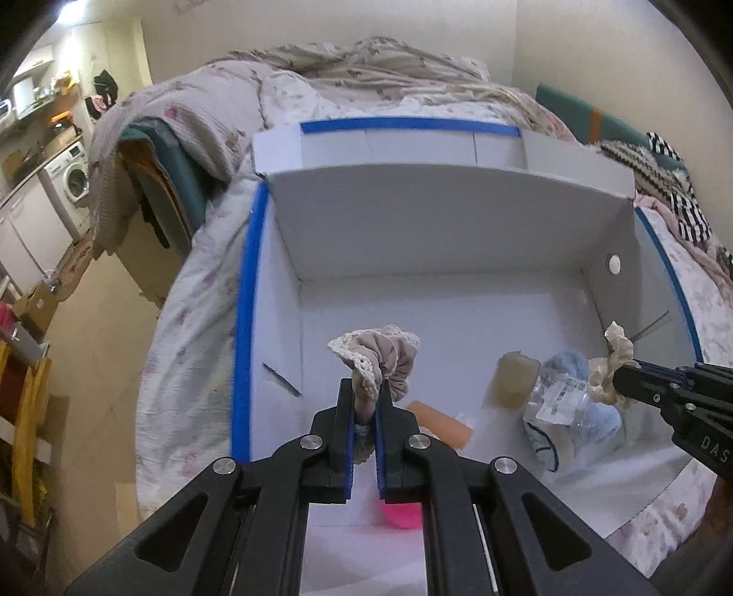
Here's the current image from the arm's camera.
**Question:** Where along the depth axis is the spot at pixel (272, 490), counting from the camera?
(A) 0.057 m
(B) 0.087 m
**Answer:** (A)

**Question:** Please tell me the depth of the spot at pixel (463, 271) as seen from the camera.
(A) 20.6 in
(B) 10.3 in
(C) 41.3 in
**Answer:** (B)

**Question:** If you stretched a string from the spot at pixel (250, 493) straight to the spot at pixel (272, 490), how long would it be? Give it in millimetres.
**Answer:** 11 mm

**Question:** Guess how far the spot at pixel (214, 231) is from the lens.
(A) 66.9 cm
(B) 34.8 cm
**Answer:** (B)

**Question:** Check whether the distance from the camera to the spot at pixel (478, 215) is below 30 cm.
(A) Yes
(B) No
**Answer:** (A)

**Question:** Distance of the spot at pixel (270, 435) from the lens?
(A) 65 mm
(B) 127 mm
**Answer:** (B)

